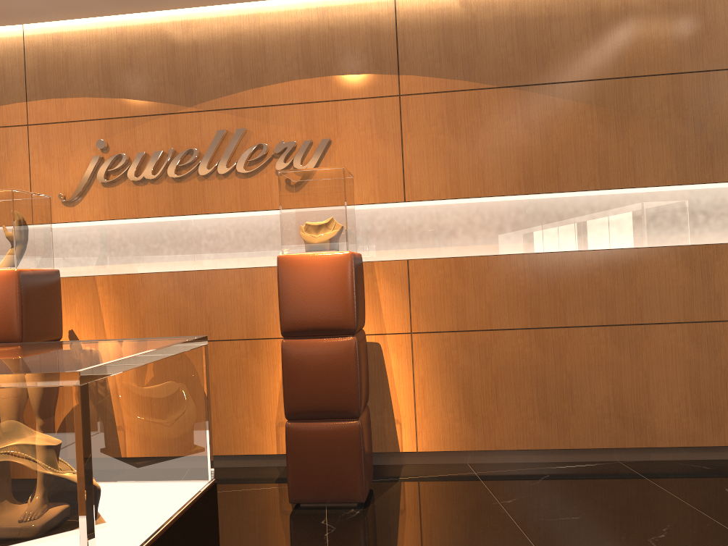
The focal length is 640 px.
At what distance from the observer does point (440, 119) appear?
4.46 metres

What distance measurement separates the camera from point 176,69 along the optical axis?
467cm

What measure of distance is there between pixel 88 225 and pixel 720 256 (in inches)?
175

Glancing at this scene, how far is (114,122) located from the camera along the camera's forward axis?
4728 millimetres

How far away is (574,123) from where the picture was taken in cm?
436

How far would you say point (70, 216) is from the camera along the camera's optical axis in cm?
477

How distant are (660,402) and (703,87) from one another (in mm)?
2120

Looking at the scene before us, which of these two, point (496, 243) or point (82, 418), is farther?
point (496, 243)

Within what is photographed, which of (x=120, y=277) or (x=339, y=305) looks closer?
(x=339, y=305)

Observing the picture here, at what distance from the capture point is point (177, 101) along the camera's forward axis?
4672 millimetres

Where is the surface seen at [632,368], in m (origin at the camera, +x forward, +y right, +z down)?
(4.32, 1.81, 0.64)

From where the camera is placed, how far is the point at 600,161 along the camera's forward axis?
434 centimetres

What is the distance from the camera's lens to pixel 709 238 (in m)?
4.27

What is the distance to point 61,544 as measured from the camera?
3.52 feet

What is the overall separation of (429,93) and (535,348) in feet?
6.28

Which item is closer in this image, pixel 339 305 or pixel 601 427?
pixel 339 305

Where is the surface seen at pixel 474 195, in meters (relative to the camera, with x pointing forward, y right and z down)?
(4.43, 0.77, -0.53)

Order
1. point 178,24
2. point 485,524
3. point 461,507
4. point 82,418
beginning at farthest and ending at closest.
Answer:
1. point 178,24
2. point 461,507
3. point 485,524
4. point 82,418

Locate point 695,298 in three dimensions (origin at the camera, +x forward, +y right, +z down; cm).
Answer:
(427, 220, 17)

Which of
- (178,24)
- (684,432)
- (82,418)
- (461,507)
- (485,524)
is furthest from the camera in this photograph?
(178,24)

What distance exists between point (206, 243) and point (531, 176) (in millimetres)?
2348

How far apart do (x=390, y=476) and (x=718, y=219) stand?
278cm

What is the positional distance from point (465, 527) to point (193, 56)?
143 inches
